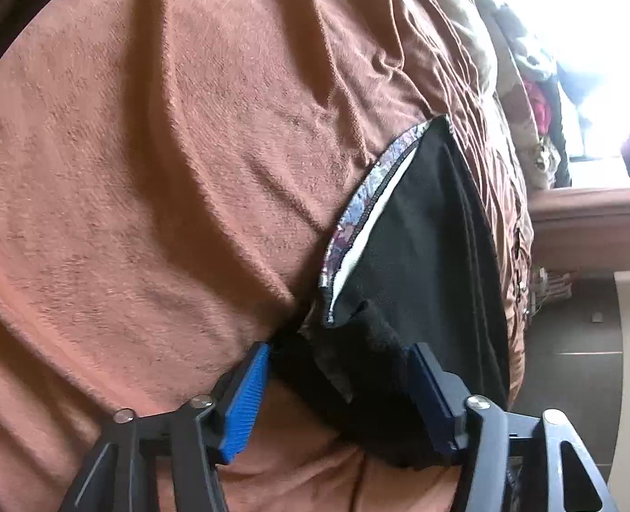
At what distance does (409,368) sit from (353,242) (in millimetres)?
74

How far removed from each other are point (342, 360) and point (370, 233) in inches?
3.14

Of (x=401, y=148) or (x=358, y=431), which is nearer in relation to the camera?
(x=358, y=431)

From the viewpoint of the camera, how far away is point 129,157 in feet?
0.272

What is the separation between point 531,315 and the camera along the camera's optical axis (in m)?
1.323

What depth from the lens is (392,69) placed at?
221 millimetres

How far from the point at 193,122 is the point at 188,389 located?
0.103 meters

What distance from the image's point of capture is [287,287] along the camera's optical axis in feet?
0.414

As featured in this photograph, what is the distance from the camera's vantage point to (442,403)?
0.073m

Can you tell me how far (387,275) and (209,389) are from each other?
124 millimetres

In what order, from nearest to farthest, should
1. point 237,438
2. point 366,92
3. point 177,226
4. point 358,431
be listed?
point 237,438 → point 177,226 → point 358,431 → point 366,92

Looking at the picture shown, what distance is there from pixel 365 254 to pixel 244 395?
4.27 inches

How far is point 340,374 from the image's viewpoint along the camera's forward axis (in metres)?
0.123

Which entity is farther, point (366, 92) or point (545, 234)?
point (545, 234)

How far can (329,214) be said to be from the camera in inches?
6.05

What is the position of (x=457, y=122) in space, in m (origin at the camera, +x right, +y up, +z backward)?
(0.190, 0.186, -0.318)

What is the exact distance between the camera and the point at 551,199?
3.502 ft

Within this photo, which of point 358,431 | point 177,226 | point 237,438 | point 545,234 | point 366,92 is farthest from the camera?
point 545,234

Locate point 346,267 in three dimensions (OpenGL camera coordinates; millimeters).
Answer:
(17, -6, -148)

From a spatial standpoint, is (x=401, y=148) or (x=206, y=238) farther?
(x=401, y=148)

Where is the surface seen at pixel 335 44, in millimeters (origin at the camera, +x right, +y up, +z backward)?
(13, 165, -173)

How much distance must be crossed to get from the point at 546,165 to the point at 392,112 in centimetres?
141.3

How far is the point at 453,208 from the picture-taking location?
24.7cm
